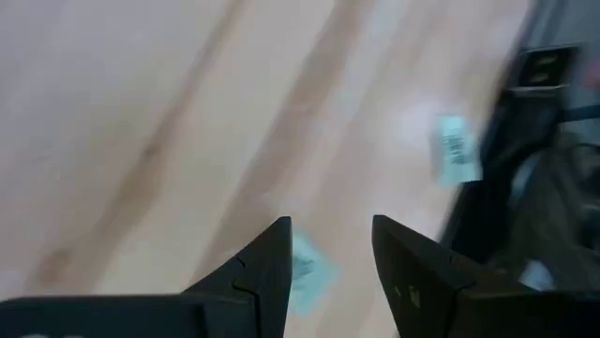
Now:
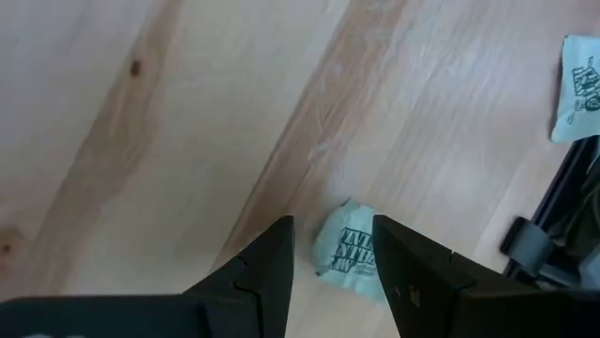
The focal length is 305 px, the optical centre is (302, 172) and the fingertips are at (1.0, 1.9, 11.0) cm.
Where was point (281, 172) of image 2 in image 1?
[239, 211]
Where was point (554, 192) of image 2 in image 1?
[456, 223]
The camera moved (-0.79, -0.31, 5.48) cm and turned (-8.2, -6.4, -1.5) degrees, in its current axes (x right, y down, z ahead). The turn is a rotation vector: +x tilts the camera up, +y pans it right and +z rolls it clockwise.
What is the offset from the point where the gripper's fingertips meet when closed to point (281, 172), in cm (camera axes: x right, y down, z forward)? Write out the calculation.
Same point in image 1: (239, 211)
Lens distortion: small
With the camera's turn undone = (239, 211) rotated by (8.2, 6.4, 1.5) degrees = (274, 166)
Disparity in x = 274 - 281 = -7 px, too small to triangulate
Depth by eye ≈ 10.5 cm
Right of the camera = (x - centre x) · depth / focal length = (281 - 302) · 10.5 / 305 = -0.7 cm
Down from the camera = (y - centre y) · depth / focal length = (172 - 172) · 10.5 / 305 = 0.0 cm
Offset = (right, down, depth) - fingertips = (-0.7, 0.0, 10.5) - (1.0, 1.9, 11.0) = (-1.7, -1.9, -0.5) cm
Is that point where the fingertips would close? no
